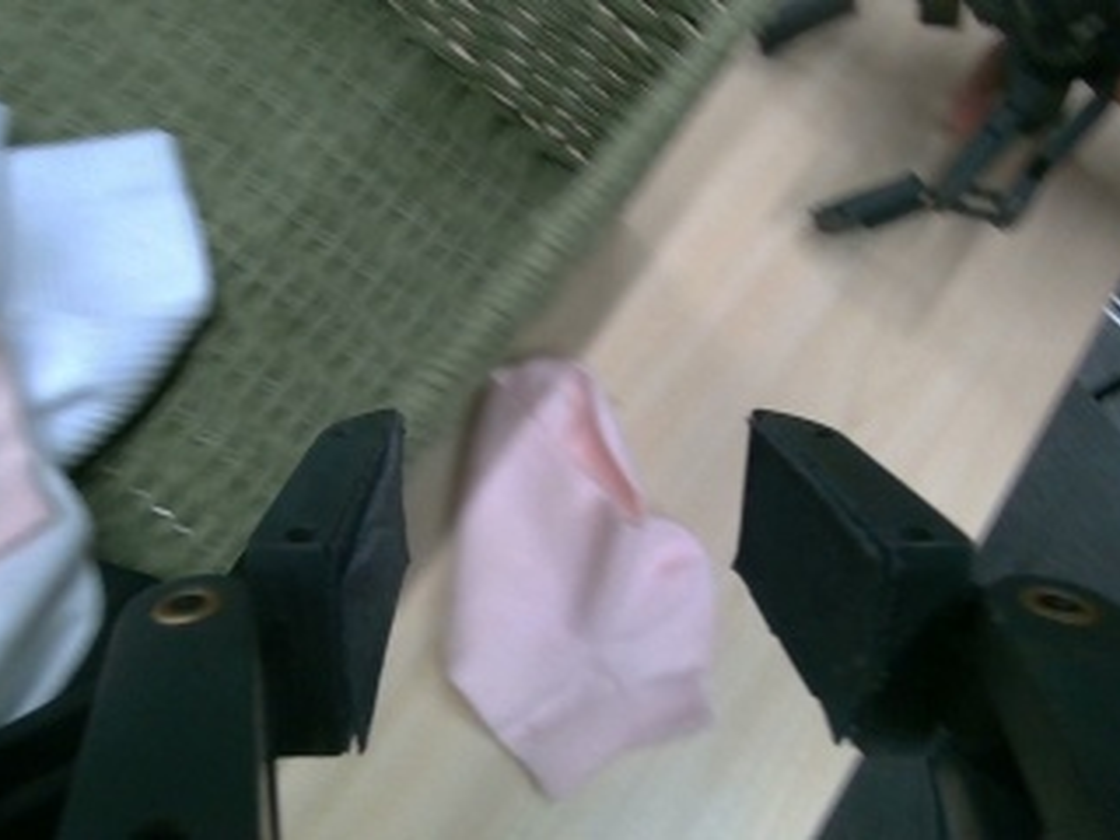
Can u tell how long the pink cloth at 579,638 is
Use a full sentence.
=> In real life, the pink cloth at 579,638 is about 13.7 centimetres long.
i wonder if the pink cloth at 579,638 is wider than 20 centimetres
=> No
